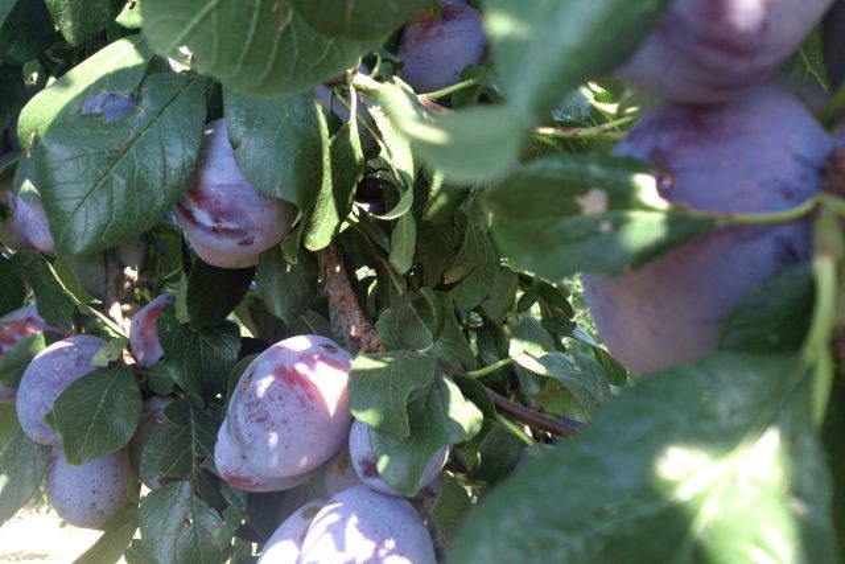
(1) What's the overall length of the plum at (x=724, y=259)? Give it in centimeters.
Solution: Best guess, 6.2 cm.
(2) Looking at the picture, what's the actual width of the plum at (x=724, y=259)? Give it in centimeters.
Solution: My estimate is 4.0 cm.
